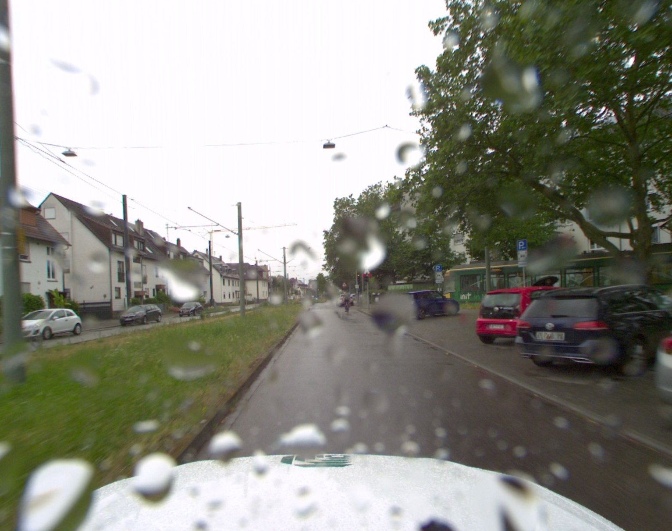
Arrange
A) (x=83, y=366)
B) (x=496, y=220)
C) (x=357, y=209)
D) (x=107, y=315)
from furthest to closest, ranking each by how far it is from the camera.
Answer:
1. (x=357, y=209)
2. (x=107, y=315)
3. (x=496, y=220)
4. (x=83, y=366)

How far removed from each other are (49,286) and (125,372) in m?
30.8

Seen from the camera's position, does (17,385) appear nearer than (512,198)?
Yes

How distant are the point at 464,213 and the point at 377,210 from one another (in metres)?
42.5

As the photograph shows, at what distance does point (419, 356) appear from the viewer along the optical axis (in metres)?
10.2

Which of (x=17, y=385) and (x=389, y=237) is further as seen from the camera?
(x=389, y=237)

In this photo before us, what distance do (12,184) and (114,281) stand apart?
129 ft

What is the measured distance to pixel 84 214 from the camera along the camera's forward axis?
143 feet

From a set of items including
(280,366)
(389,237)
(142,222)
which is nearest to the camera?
(280,366)

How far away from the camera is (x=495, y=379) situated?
743cm

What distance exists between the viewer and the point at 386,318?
24.1 metres

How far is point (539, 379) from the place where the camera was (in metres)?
7.17

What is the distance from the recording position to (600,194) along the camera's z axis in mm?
25852

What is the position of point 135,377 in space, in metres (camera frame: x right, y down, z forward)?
(-3.36, 1.83, 6.77)

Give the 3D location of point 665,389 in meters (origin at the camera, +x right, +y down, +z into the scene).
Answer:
(3.48, 1.31, 4.68)

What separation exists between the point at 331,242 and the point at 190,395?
2769 inches

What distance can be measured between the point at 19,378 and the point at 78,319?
18.3 meters

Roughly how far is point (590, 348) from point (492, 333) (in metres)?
4.41

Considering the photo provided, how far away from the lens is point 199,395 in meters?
5.46

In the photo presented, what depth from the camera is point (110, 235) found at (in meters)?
42.4

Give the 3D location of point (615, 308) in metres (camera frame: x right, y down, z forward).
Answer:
(4.45, 0.69, 7.09)

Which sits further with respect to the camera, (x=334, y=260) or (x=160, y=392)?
(x=334, y=260)

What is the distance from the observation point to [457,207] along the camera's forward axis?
2449 cm
